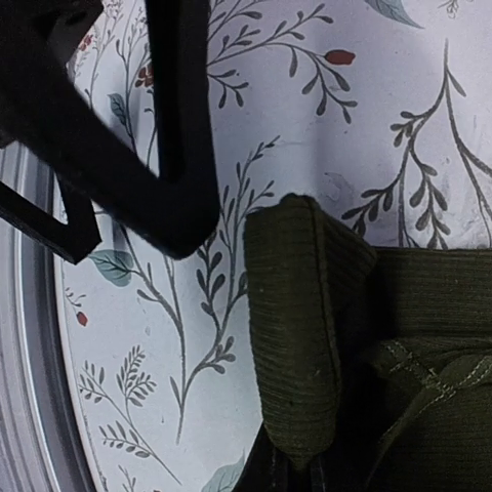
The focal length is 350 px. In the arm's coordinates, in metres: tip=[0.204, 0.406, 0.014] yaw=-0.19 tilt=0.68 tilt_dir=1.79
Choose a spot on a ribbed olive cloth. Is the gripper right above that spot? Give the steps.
Ribbed olive cloth: pixel (455, 369)
Going straight down, the gripper lands at: (306, 414)
Error right in the image ≈ 0.042 m
Error up in the image ≈ 0.017 m
Image right, in the arm's axes = (cos(yaw), sin(yaw)) = (cos(-0.19), sin(-0.19)) = (0.982, -0.189)
Image up, in the arm's axes = (-sin(yaw), cos(yaw)) = (0.189, 0.982)
Move = error right × image right + error up × image up = 0.042 × (0.982, -0.189) + 0.017 × (0.189, 0.982) = (0.044, 0.009) m
Target = tip + move = (0.204, 0.406) + (0.044, 0.009) = (0.248, 0.415) m
Distance to move = √(0.044² + 0.009²) = 0.045 m
Lined up (within 0.02 m)? 0.045 ≥ 0.02, so no
